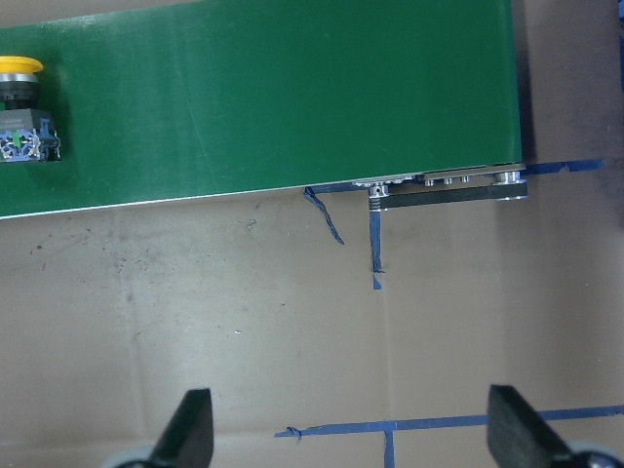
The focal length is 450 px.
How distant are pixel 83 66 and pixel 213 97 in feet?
0.354

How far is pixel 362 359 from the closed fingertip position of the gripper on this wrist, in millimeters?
293

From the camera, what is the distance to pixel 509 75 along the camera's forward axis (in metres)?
0.347

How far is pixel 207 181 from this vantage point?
36.2 centimetres

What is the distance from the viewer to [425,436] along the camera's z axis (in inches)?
17.64

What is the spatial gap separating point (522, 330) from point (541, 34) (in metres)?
0.274

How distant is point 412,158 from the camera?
353 mm

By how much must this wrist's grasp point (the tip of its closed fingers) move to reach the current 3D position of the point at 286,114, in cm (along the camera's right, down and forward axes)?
(-3.4, -15.2, 19.6)

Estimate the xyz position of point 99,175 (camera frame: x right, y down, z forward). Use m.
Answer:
(-0.173, -0.047, 0.367)

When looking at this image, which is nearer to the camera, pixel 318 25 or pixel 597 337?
pixel 318 25

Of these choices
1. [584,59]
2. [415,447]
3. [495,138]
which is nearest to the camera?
[495,138]

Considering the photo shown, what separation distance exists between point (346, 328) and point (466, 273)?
0.414ft

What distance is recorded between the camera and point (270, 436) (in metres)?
0.455

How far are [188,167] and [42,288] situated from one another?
0.721 feet

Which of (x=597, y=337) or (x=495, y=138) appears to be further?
(x=597, y=337)

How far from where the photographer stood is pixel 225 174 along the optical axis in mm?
361

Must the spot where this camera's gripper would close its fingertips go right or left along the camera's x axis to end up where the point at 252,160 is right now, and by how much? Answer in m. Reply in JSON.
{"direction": "left", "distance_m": 0.061}

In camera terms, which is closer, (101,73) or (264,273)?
(101,73)

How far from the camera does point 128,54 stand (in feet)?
1.176

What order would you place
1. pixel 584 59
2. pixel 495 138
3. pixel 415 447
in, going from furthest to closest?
1. pixel 415 447
2. pixel 584 59
3. pixel 495 138

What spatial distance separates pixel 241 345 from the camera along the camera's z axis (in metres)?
0.448

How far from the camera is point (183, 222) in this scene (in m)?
0.438

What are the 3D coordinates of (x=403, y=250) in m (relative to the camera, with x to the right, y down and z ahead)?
(0.085, 0.015, 0.432)

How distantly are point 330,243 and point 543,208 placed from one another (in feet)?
0.663

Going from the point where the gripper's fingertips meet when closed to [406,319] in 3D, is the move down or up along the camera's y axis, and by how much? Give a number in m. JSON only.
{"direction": "down", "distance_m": 0.025}

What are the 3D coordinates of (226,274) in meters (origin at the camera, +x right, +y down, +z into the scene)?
(-0.085, 0.039, 0.442)

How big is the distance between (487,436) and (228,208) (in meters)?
0.332
